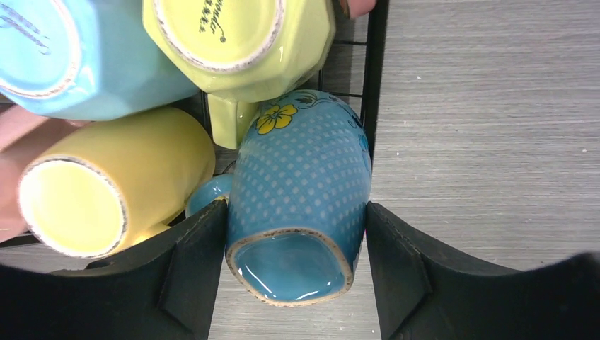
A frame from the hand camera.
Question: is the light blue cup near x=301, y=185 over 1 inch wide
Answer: Yes

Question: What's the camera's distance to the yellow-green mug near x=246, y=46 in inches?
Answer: 4.4 inches

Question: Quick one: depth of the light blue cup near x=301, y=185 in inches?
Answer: 4.8 inches

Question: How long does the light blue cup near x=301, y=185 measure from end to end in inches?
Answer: 4.1 inches

